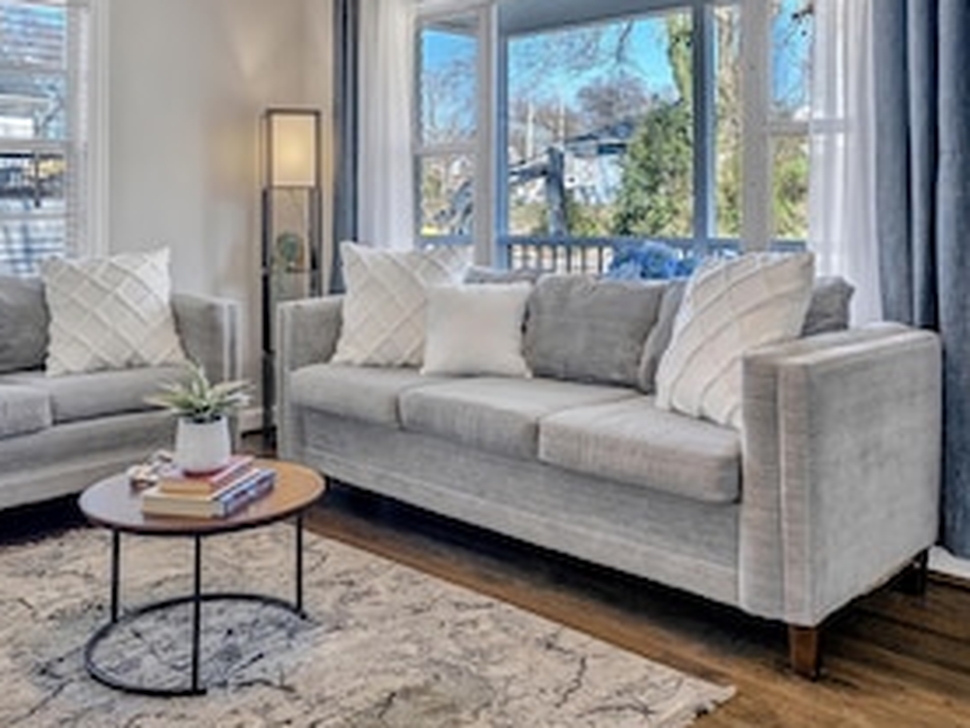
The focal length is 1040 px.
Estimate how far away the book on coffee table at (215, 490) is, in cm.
244.5
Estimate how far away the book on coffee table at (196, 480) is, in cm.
252.7
